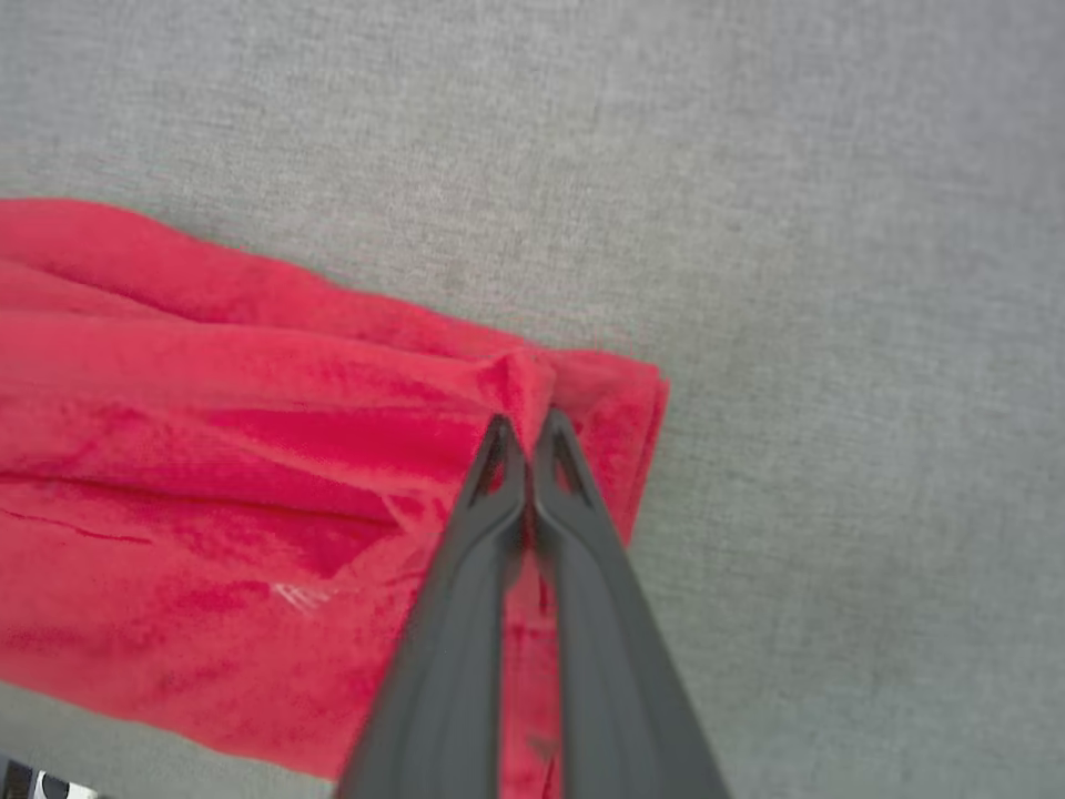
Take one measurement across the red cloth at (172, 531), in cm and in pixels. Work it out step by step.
Real size ≈ 14.3 cm
Opposite edges: (117, 718), (254, 255)
Apparent size = √((254 - 117)² + (718 - 255)²) = 483 px
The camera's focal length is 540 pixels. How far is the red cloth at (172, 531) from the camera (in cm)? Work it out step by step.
Distance = focal length · real size / apparent size = 540 · 14.3 / 483 = 16.0 cm
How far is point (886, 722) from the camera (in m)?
0.147
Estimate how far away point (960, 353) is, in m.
0.149
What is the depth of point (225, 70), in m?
0.168
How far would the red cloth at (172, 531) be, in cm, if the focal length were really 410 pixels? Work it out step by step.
Distance = focal length · real size / apparent size = 410 · 14.3 / 483 = 12.1 cm
